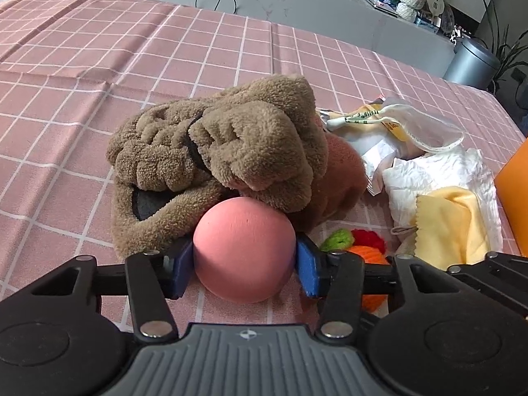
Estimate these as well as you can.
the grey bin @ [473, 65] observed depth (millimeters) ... 1188
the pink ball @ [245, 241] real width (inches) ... 1.7
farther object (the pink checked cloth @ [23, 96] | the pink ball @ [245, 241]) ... pink checked cloth
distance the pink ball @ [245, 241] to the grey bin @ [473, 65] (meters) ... 1.659
